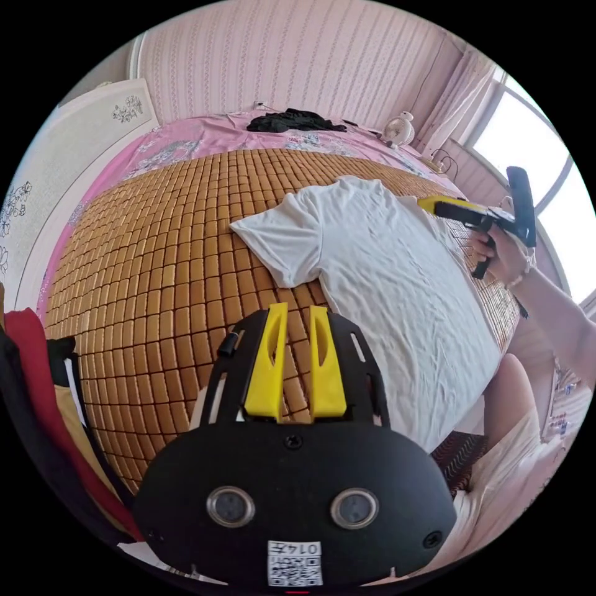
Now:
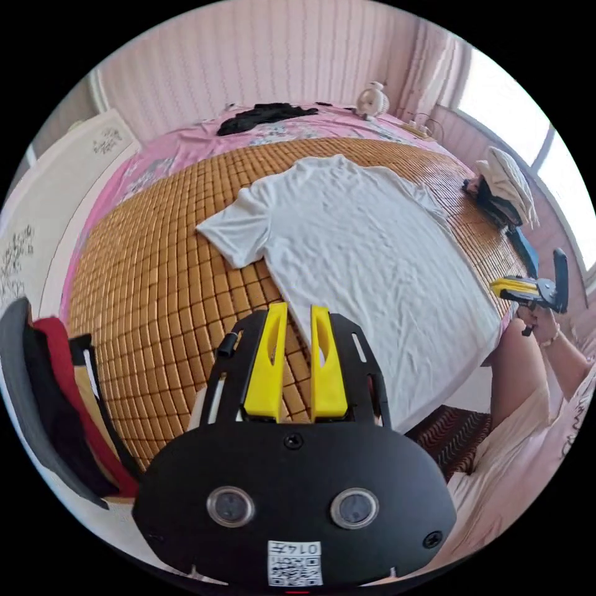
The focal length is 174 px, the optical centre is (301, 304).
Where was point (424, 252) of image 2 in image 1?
[451, 291]
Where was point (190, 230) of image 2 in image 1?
[222, 227]
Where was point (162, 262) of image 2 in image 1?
[182, 260]
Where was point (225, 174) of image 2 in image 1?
[262, 172]
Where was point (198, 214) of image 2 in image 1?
[232, 209]
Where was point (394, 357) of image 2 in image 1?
[431, 390]
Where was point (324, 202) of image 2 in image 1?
[369, 228]
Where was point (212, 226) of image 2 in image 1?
[250, 228]
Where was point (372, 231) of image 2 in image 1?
[412, 266]
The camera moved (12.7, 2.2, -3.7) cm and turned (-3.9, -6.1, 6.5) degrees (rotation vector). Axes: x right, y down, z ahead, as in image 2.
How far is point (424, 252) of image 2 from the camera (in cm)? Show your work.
In image 1: (451, 291)
Lens distortion: too large to triangulate
Depth by eye ≈ 35.0 cm
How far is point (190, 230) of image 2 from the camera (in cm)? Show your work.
In image 1: (222, 227)
Lens distortion: too large to triangulate
Depth by eye ≈ 35.7 cm
